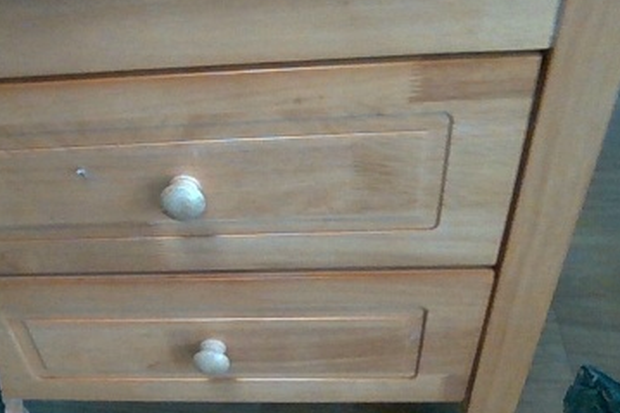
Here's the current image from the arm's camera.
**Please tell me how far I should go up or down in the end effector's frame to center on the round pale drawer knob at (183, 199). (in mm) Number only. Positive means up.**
-105

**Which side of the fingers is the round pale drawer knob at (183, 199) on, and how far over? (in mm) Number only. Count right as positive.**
-27

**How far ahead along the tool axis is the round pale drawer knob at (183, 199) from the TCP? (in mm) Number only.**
260

